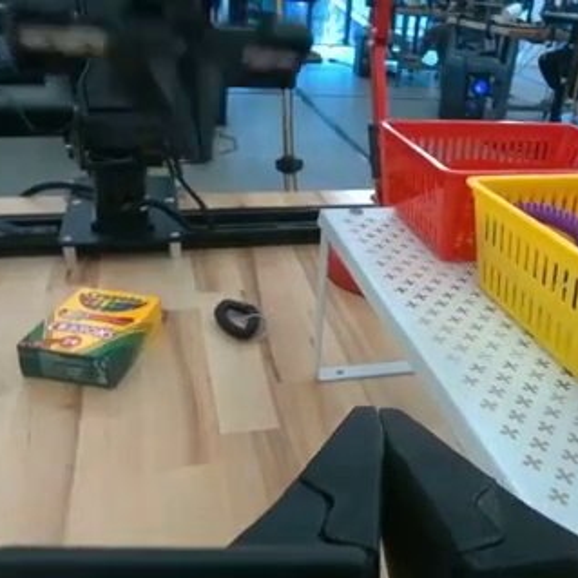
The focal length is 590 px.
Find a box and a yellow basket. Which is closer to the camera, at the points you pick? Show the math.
Box: at (84, 345), depth ≈ 43.6 cm
Yellow basket: at (562, 292), depth ≈ 24.1 cm
Depths: 24.1 < 43.6
Closer to the camera: yellow basket
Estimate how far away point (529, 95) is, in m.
4.612
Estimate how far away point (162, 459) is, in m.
0.381
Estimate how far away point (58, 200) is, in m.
0.739
